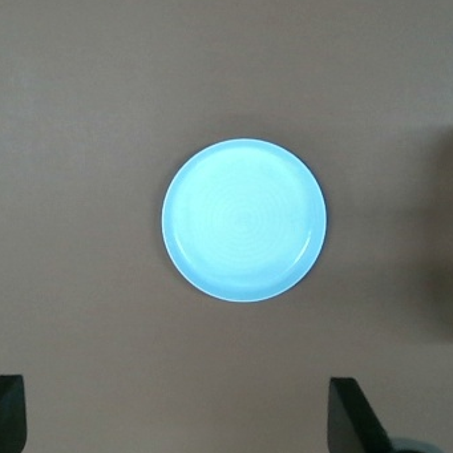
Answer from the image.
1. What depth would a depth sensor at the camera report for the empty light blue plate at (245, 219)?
approx. 59.5 cm
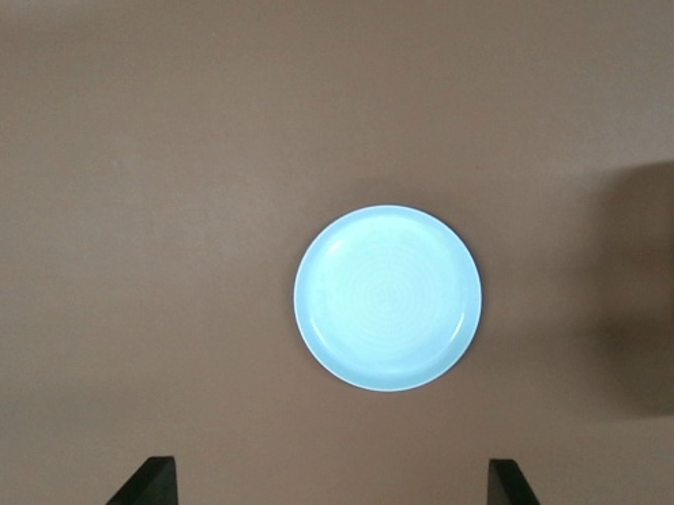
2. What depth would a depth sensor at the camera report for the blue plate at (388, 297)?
approx. 53.6 cm
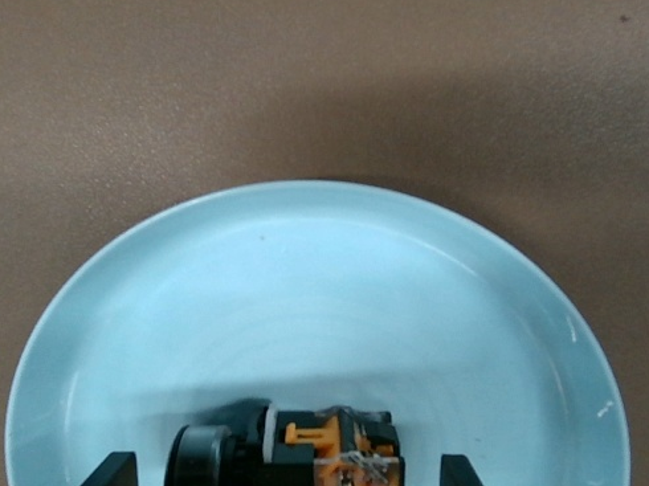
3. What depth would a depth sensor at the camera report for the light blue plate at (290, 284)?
approx. 14.9 cm
